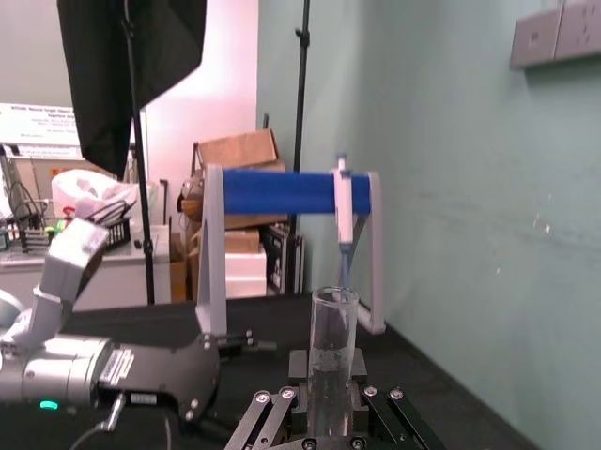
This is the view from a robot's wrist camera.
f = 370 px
- I'd like the distance from the camera to the point at 454,158.
- It's roughly 890 mm from the lens.
- Which of the point at 252,368 and the point at 58,242 is at the greater distance from the camera?
- That would be the point at 252,368.
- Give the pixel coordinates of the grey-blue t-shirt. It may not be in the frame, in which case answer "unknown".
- unknown
- Is the pipette stand at pixel 292,192 at less than 1000 mm from the camera? It may not be in the frame, in which case answer "unknown".
- Yes.
- The test tube: more than 200 mm from the lens or not? It may not be in the frame, in which case answer "unknown".
- No.
